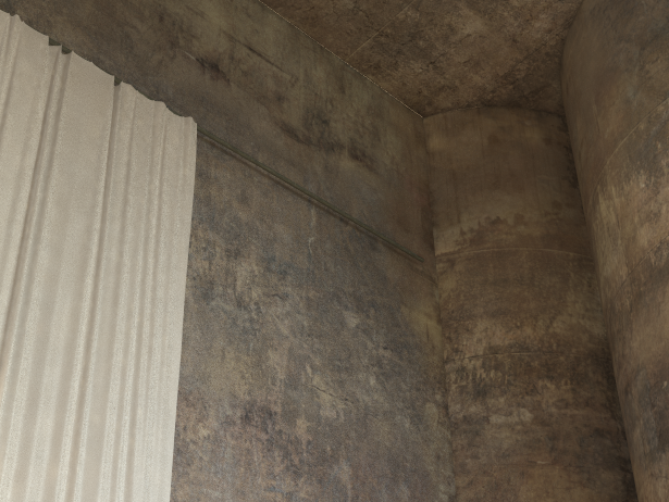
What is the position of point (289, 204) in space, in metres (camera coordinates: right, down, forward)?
(-0.51, -0.52, 11.18)

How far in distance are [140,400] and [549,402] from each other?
5.33 m

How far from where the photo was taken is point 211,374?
9.04 metres

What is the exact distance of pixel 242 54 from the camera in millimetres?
11936

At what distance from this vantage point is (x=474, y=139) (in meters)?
13.9

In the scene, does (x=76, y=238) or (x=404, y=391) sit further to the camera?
(x=404, y=391)

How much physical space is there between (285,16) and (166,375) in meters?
6.19

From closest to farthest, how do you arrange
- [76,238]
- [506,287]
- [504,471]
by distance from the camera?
[76,238], [504,471], [506,287]

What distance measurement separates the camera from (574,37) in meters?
13.0

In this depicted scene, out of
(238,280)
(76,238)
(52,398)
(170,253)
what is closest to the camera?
(52,398)

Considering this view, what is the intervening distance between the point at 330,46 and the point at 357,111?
3.15 ft

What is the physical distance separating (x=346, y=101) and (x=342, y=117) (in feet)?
1.20

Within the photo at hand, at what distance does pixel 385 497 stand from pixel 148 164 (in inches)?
165

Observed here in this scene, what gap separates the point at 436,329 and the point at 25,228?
223 inches

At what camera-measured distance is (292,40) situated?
12.9 m

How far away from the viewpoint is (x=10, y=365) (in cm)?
730

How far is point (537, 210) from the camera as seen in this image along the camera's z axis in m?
13.1

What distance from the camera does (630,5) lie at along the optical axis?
11.8 m

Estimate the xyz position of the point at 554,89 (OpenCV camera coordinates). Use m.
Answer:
(3.11, -2.25, 14.07)

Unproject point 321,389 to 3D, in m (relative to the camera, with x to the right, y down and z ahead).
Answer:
(-0.14, 1.46, 10.02)

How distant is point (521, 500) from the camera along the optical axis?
1052 centimetres

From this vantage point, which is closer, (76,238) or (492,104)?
(76,238)

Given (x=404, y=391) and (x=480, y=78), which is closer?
(x=404, y=391)
